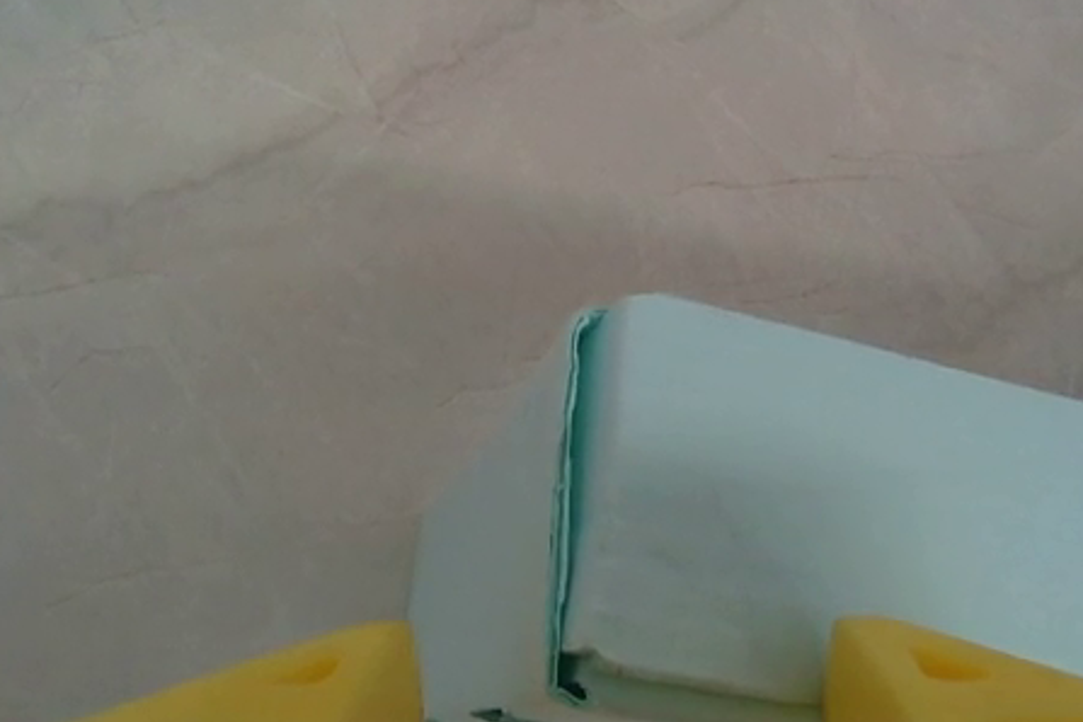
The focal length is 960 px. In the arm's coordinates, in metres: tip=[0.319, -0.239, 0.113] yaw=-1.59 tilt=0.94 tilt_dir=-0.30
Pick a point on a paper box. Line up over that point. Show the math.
Paper box: pixel (711, 480)
Going straight down, the gripper lands at: (622, 673)
Gap right in the picture ≈ 0.007 m
Gap up in the picture ≈ 0.018 m
Picture right, in the arm's axes = (cos(yaw), sin(yaw)) = (cos(-1.59), sin(-1.59)) = (-0.019, -1.000)
Picture up, in the arm's axes = (-sin(yaw), cos(yaw)) = (1.000, -0.019)
Move = gap right × picture right + gap up × picture up = 0.007 × (-0.019, -1.000) + 0.018 × (1.000, -0.019) = (0.018, -0.007) m
New position = tip + move = (0.319, -0.239) + (0.018, -0.007) = (0.337, -0.246) m
Distance to move = √(0.018² + (-0.007)²) = 0.019 m
Already lined up (within 0.02 m)? 0.019 < 0.02, so yes
